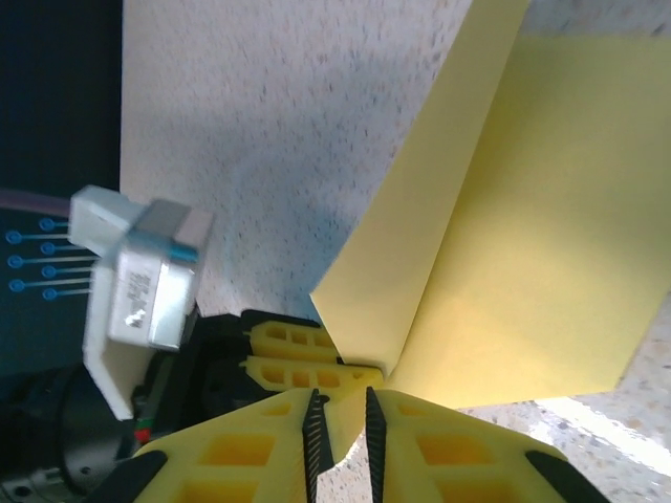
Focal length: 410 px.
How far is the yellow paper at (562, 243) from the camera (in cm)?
13.3
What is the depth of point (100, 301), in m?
0.129
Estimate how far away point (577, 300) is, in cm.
13.3
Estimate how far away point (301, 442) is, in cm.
6.6
